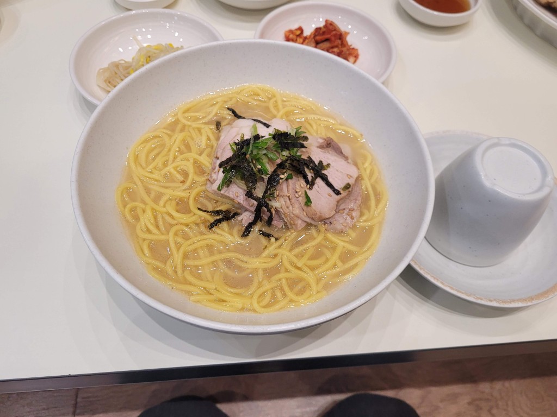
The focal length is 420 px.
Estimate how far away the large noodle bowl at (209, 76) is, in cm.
29.2
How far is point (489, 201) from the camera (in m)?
0.259
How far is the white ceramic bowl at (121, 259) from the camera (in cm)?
29.2
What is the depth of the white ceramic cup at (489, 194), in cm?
29.4
